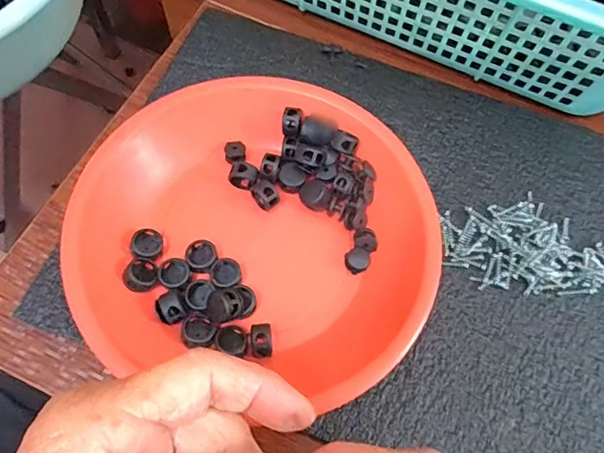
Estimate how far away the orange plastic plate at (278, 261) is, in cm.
27.5
